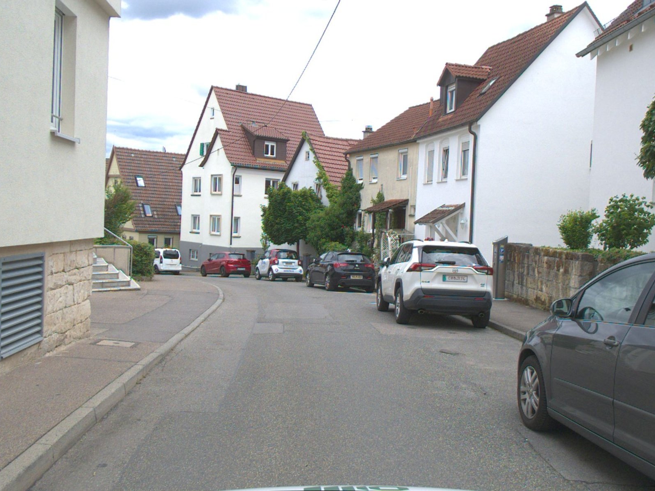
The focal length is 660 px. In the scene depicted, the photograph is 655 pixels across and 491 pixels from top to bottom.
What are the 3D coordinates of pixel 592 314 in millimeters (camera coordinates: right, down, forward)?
(2060, 513, 5167)

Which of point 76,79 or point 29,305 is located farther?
point 76,79

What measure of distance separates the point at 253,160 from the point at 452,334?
38201mm

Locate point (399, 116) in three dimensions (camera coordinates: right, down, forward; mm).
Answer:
(4028, -6862, 36827)

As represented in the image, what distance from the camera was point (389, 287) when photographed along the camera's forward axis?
15.0m

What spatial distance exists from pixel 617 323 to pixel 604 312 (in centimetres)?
49

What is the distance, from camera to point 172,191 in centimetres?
5962

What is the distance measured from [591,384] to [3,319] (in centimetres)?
530

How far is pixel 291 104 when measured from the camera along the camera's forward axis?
55.4 metres

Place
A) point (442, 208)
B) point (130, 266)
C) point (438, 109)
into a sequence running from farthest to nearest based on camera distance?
point (438, 109)
point (442, 208)
point (130, 266)

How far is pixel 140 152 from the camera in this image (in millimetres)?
59780

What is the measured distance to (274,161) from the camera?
50.1 metres

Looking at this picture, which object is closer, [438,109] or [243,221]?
[438,109]

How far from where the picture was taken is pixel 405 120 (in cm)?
3495

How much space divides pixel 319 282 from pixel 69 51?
17.9 m

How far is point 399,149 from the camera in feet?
101

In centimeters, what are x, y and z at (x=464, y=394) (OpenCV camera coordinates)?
(142, 148, 691)

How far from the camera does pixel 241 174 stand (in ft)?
156

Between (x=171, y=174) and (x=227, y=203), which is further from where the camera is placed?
(x=171, y=174)

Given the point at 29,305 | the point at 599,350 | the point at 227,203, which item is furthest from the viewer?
the point at 227,203

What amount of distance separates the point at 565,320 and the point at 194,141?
4971cm

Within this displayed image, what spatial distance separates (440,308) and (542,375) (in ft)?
22.2

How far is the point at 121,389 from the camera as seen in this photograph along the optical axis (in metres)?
6.28
